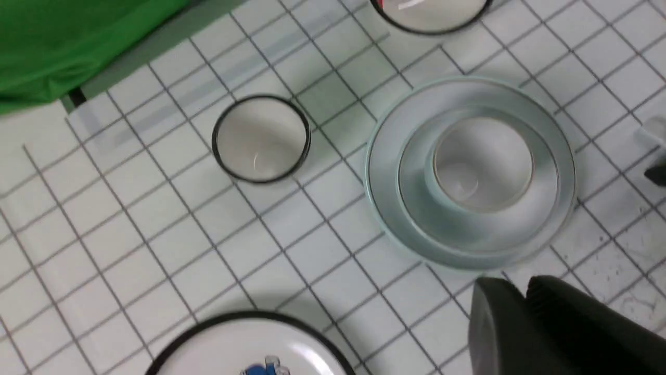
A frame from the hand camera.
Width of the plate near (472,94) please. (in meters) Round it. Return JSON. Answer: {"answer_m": 0.18}
